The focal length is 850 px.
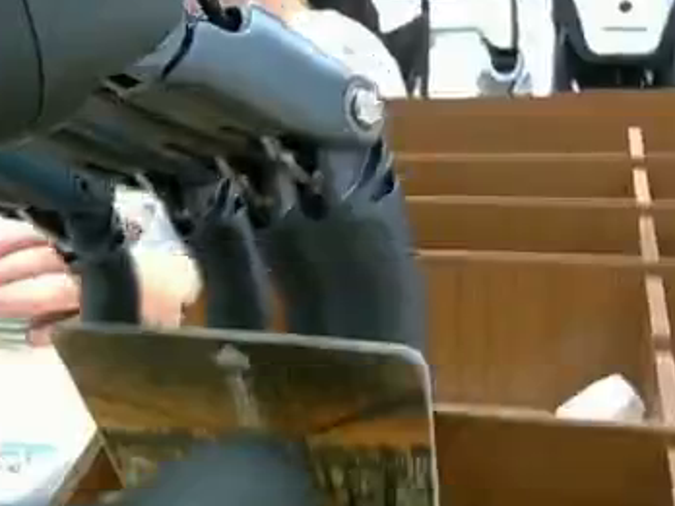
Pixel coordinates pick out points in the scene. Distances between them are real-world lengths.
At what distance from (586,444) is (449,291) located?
0.055 m

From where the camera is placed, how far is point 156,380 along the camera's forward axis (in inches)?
4.51

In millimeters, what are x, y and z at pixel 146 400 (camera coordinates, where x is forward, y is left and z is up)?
(117, 27, -21)

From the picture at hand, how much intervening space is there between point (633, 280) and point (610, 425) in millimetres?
48

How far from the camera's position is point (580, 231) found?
0.197m

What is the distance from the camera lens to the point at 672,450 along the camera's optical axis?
133mm

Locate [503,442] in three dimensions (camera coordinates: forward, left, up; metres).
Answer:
(0.139, -0.027, -0.032)

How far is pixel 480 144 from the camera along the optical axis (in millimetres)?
244

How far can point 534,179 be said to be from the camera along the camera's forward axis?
0.716ft

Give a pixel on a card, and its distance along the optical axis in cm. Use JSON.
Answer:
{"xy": [258, 419], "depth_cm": 11.5}

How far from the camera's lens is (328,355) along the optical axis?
104 millimetres

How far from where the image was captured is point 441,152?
9.66 inches

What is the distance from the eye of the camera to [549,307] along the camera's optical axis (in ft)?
0.589
